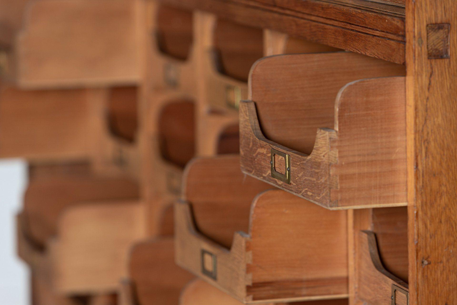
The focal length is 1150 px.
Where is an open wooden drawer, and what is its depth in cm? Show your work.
Position in the image: (327, 129)
Endpoints: (250, 93), (405, 164)
Size in the image = sqrt((405 - 250)^2 + (164 - 93)^2) = 170 px
Physical size ≈ 25.0 cm
Distance = focal length * physical size / size in the image = 1150 * 25.0 / 170 = 169.1 cm
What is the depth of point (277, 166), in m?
1.746
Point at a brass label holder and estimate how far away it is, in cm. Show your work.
Position in the image: (286, 168)
Endpoints: (274, 148), (285, 183)
Size in the image = sqrt((285 - 274)^2 + (183 - 148)^2) = 37 px
Physical size ≈ 5.4 cm
Distance = focal length * physical size / size in the image = 1150 * 5.4 / 37 = 167.8 cm
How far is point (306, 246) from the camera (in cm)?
189.6
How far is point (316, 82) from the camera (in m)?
1.833
